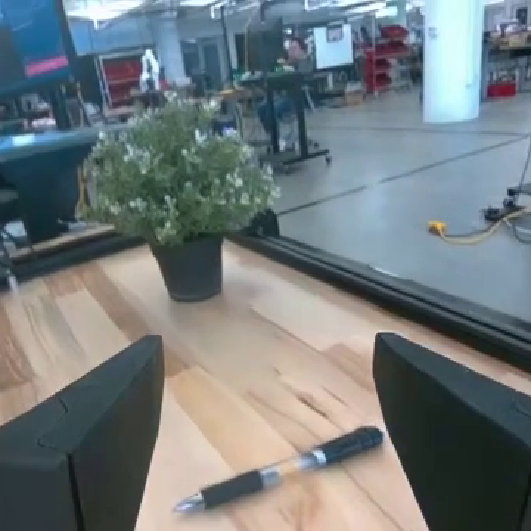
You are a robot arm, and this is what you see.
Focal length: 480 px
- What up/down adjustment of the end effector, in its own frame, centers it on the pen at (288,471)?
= Down by 6.6in.
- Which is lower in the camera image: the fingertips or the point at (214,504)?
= The point at (214,504).
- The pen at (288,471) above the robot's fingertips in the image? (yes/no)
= No.
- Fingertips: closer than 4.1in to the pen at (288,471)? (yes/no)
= No.
